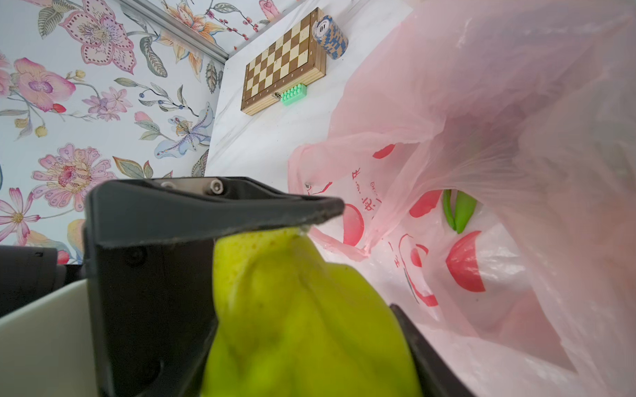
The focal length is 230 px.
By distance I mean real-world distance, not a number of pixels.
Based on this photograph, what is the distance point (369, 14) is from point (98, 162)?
69.7 cm

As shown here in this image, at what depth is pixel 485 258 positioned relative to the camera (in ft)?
0.701

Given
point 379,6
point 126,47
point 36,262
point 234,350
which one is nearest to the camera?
point 234,350

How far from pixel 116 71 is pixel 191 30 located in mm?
244

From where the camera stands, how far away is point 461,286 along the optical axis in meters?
0.220

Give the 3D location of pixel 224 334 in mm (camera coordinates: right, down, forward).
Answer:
(-25, 33, 61)

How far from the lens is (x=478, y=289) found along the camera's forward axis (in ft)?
0.696

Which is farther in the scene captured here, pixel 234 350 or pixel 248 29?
pixel 248 29

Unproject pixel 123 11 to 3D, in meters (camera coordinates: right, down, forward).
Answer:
(-0.521, -0.466, 0.573)

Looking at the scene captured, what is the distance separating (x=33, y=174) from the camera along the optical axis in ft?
1.558

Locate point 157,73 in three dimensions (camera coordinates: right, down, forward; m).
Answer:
(-0.472, -0.343, 0.644)

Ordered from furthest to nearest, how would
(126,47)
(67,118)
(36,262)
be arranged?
(126,47) → (67,118) → (36,262)

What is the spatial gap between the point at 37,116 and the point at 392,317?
2.579ft

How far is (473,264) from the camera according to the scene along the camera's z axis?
0.715 ft

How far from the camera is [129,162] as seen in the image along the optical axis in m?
0.608

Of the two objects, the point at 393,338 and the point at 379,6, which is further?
the point at 379,6

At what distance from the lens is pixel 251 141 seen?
54.7 centimetres

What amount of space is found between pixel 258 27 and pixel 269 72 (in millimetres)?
268

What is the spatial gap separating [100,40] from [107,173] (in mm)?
315

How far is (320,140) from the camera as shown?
40.1 cm

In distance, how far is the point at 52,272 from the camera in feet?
0.355

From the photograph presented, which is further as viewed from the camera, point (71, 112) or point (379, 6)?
point (71, 112)
